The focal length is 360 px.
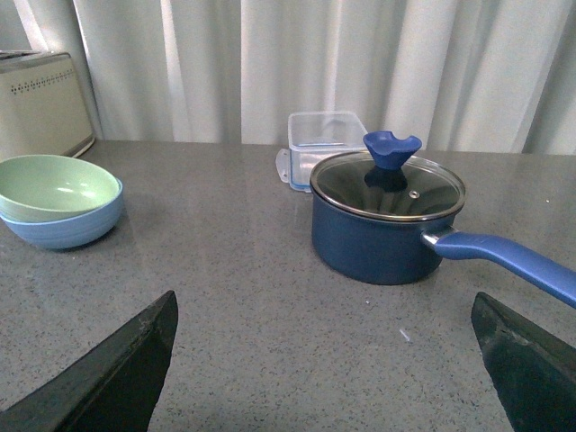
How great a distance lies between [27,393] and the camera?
0.28 m

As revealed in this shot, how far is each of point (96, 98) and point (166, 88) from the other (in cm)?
14.9

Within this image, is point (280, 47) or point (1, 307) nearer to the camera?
point (1, 307)

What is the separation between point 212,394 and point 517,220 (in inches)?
18.78

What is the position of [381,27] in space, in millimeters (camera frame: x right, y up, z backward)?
(170, 357, -656)

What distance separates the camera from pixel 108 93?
73.1 centimetres

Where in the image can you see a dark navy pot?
(382,220)

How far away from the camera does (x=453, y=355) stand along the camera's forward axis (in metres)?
0.31

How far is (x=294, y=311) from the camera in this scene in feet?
1.17

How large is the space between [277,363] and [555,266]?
22.9 cm

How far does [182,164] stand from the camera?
678 millimetres

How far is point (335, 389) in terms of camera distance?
0.28 meters

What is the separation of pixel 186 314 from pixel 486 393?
0.27 m

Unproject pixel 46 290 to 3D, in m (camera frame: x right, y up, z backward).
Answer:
(-0.259, -0.075, -0.380)

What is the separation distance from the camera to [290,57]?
0.70 meters

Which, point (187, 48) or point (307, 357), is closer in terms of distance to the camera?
point (307, 357)

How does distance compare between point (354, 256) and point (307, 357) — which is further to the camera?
point (354, 256)

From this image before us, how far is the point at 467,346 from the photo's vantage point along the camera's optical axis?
32.1 centimetres
